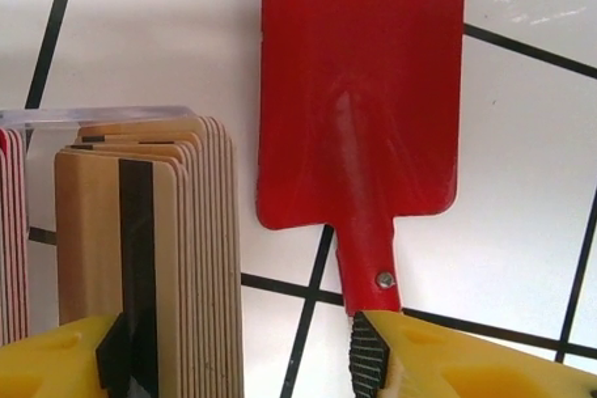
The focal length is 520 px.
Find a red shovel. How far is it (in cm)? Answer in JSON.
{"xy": [363, 7], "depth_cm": 15.6}
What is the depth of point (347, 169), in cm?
16.3
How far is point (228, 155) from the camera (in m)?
0.083
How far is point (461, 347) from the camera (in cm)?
7.3
